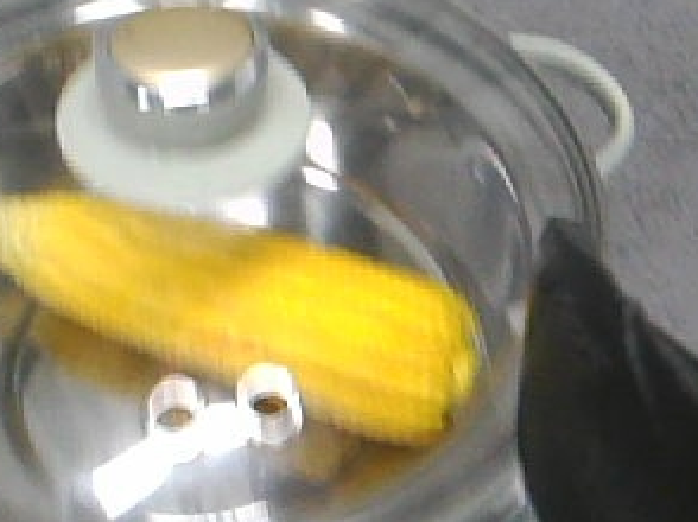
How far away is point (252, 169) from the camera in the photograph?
0.30 metres

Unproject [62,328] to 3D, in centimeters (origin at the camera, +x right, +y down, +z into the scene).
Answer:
(-9.6, 2.3, 39.3)

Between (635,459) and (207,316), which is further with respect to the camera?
(207,316)

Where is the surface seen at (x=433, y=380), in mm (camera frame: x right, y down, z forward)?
(24, 34, 348)

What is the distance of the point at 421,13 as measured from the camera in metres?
0.39

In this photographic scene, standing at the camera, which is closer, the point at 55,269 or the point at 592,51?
the point at 55,269

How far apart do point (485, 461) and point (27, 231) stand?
0.18m

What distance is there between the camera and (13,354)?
1.304 feet

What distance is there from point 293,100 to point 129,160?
4.8cm

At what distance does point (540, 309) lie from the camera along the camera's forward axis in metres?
0.12

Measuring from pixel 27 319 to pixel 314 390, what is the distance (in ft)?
0.35

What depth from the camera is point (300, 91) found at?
1.049ft

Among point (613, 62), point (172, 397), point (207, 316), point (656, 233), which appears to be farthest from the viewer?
point (613, 62)

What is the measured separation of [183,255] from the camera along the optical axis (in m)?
0.38

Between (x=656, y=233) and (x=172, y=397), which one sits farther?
(x=656, y=233)

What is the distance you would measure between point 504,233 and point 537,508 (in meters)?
0.24

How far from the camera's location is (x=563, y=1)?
2.021 feet

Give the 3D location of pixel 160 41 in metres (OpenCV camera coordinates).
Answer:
(-0.049, -0.056, 0.294)

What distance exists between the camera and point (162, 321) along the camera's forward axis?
374 mm

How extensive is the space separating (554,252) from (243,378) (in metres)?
0.26

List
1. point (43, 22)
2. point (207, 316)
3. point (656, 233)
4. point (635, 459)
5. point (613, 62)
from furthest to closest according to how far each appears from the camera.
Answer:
1. point (613, 62)
2. point (656, 233)
3. point (43, 22)
4. point (207, 316)
5. point (635, 459)

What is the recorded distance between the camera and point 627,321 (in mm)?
102

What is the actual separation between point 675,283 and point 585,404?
41.0cm
